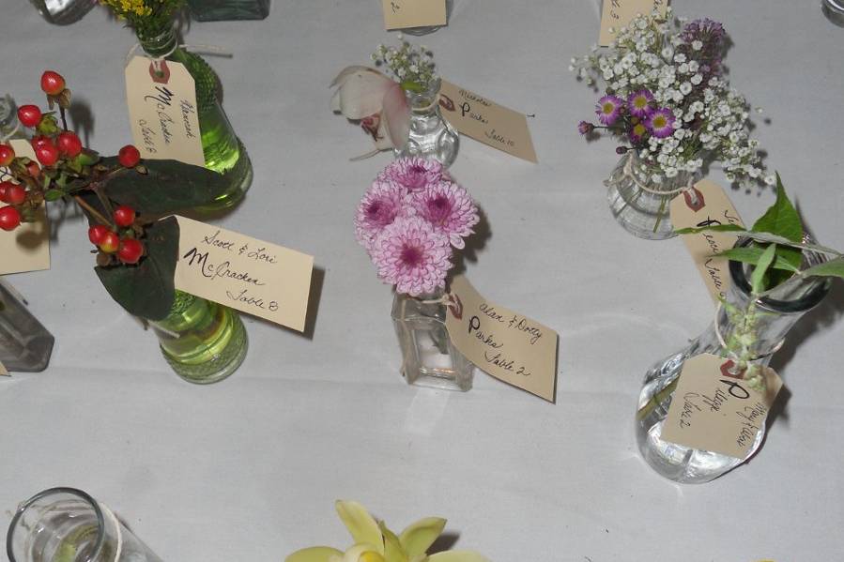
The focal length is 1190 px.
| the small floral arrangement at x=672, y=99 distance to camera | 62.4 centimeters |
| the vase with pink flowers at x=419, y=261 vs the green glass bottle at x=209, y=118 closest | the vase with pink flowers |
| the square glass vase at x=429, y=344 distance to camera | 64.8 centimeters |
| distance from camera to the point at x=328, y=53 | 80.3 centimeters |
